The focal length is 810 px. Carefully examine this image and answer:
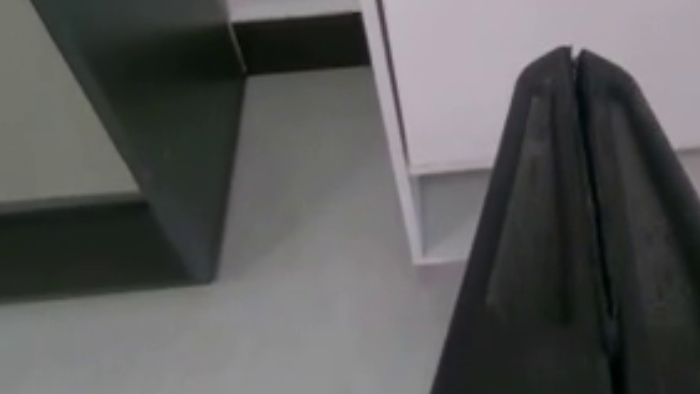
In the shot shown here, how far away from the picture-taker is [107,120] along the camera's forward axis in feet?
2.151

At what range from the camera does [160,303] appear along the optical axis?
2.834 ft

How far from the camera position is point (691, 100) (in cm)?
63.1

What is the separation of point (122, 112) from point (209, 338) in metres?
0.264

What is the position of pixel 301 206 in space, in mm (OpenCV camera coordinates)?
(-47, 10, 906)

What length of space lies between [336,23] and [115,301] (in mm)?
384

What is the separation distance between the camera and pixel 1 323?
87.7 cm

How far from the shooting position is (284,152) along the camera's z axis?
0.953 m

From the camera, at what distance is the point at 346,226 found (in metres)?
0.882

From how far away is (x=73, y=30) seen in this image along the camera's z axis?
593 mm

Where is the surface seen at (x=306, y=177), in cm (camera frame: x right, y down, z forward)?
(-4.3, -2.3, 93.1)

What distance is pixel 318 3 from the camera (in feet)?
3.099

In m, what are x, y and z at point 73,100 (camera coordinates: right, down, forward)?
(-0.197, -0.072, 0.634)

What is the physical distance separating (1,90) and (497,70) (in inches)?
14.11

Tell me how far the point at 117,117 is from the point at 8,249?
0.280 m

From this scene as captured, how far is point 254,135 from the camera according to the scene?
3.184ft

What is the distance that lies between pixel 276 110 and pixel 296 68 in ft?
0.228

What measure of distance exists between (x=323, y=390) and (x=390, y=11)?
38.5 centimetres
